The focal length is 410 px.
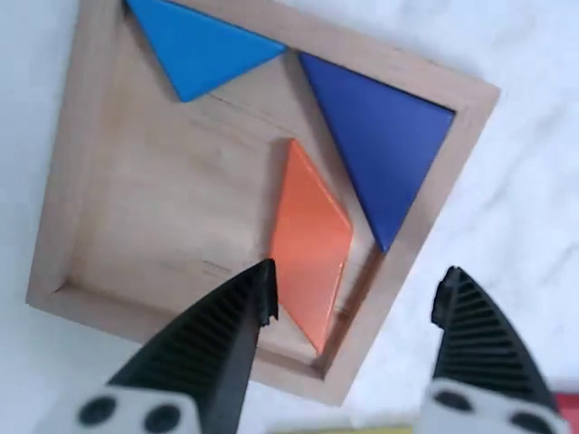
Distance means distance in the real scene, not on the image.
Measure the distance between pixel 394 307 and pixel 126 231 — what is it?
0.310 feet

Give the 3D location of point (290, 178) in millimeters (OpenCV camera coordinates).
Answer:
(-2, -12, 122)

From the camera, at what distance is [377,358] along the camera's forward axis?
0.488ft

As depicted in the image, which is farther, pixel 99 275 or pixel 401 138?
pixel 99 275

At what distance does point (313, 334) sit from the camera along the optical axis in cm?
13.7

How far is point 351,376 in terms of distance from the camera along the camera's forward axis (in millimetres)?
143

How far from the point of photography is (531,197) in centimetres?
13.0

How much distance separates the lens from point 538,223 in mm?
133

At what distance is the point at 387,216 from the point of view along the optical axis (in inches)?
4.86

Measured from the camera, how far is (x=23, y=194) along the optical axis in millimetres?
132

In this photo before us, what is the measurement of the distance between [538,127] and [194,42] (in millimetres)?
103

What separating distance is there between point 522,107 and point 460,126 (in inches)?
0.89

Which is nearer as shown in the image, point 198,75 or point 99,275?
point 198,75

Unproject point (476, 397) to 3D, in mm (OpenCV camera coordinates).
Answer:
(33, 33, 75)

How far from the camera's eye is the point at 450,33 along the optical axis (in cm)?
11.6

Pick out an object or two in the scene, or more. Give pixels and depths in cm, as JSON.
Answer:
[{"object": "orange parallelogram", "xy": [310, 240], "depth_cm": 12.7}, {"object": "square wooden tray", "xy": [67, 209], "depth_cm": 13.0}, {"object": "light blue triangle", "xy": [195, 44], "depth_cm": 11.0}, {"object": "dark blue triangle", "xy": [384, 144], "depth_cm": 11.7}]

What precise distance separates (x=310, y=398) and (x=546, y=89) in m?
0.125
